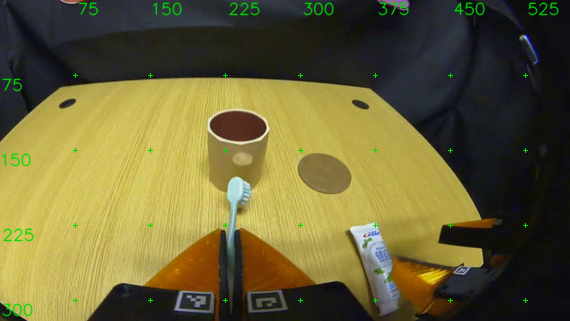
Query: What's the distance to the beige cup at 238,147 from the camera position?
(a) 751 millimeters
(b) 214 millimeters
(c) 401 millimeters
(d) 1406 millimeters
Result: b
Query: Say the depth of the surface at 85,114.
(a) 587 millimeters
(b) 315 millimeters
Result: b
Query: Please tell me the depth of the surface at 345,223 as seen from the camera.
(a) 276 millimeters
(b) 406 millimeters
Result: a
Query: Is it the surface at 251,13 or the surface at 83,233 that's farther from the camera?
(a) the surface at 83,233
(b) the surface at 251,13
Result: b
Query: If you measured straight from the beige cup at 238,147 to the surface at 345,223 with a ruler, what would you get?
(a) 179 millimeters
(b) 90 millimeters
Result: a
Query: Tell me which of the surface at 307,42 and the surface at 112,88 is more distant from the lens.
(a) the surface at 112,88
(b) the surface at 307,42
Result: b
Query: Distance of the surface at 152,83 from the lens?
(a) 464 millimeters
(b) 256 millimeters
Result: a
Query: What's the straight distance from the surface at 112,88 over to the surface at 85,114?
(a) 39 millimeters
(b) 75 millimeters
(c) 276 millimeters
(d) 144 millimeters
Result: d
